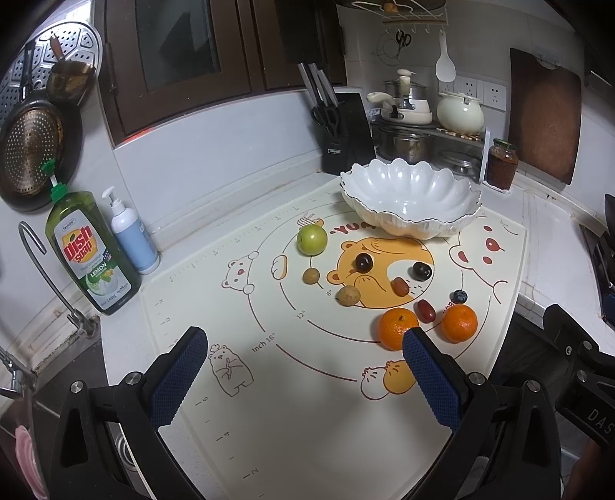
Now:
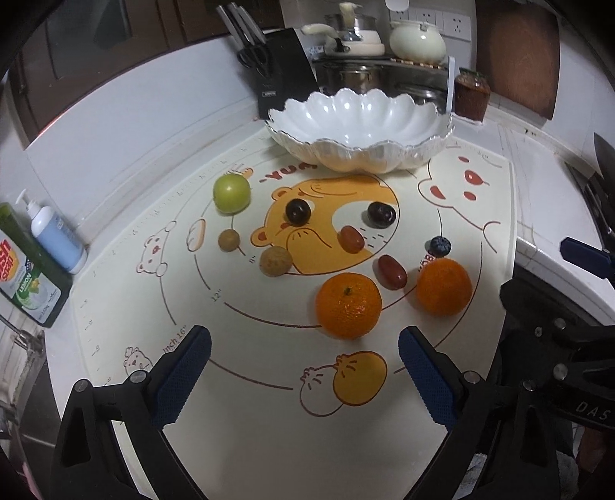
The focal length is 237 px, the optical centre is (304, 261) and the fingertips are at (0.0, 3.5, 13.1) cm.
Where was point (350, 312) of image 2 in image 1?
[401, 332]
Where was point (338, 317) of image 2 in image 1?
[393, 335]
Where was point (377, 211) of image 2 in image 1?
[419, 269]
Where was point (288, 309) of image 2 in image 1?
[356, 329]
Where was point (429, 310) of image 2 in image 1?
[448, 338]
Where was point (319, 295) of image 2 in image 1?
[380, 321]
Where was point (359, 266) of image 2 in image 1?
[405, 305]
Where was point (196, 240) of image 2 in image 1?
[281, 272]
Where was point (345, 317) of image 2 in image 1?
[398, 335]
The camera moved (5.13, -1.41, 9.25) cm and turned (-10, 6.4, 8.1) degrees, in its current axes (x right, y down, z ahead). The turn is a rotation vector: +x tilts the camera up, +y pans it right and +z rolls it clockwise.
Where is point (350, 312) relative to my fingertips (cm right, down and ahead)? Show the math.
Same point in image 1: (401, 332)
Lens distortion: too large to triangulate
Estimated depth: about 14.8 cm
Right of the camera = (x - centre x) * depth / focal length = (350 - 304) * 14.8 / 237 = 2.9 cm
Down from the camera = (y - centre y) * depth / focal length = (312 - 261) * 14.8 / 237 = 3.2 cm
Offset = (right, down, depth) - fingertips = (2.9, 3.2, 14.8) - (0.0, 3.5, 13.1) = (2.9, -0.3, 1.7) cm
Between the fingers? no
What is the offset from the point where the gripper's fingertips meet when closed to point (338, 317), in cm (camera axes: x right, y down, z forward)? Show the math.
Same point in image 1: (393, 335)
Lens distortion: too large to triangulate
Estimated depth: about 14.9 cm
Right of the camera = (x - centre x) * depth / focal length = (338 - 304) * 14.9 / 237 = 2.1 cm
Down from the camera = (y - centre y) * depth / focal length = (317 - 261) * 14.9 / 237 = 3.5 cm
Offset = (right, down, depth) - fingertips = (2.1, 3.5, 14.9) - (0.0, 3.5, 13.1) = (2.1, 0.0, 1.8) cm
Between the fingers? no
